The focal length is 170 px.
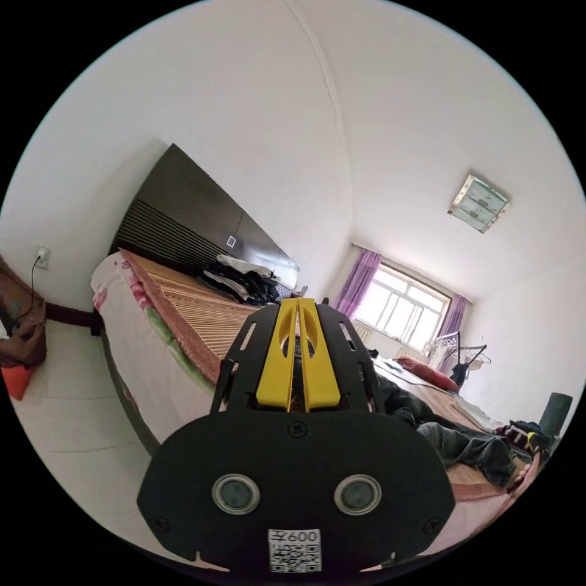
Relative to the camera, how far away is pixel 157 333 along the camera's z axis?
282 mm

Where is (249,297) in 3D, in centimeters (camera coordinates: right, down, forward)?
(-26.5, -0.5, 98.7)

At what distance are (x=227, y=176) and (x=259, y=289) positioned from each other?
887 mm

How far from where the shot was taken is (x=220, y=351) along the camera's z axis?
0.349 metres

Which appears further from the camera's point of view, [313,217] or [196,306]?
[313,217]

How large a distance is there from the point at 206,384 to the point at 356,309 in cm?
483.1

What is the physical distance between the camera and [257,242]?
159.0 cm

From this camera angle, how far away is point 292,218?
2020 mm

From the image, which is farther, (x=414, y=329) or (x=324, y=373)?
(x=414, y=329)

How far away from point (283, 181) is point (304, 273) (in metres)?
1.781

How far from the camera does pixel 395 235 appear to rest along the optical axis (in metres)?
3.612

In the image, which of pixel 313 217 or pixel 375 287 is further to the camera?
pixel 375 287

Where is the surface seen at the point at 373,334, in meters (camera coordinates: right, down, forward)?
(2.200, 1.015, 4.475)

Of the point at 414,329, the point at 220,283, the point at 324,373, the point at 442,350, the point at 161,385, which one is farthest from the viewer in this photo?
the point at 414,329

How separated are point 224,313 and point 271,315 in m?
0.567

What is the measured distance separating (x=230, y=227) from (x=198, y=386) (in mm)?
1244

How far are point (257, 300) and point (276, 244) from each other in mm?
1038

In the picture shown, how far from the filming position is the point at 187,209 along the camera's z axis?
0.837 m

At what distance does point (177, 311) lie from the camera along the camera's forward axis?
1.265ft

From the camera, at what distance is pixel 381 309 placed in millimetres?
4669

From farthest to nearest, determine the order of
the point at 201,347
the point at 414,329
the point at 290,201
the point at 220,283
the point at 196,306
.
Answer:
the point at 414,329, the point at 290,201, the point at 220,283, the point at 196,306, the point at 201,347

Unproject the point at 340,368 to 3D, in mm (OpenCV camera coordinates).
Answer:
(21, 32, 73)

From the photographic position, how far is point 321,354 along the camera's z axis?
0.081 m
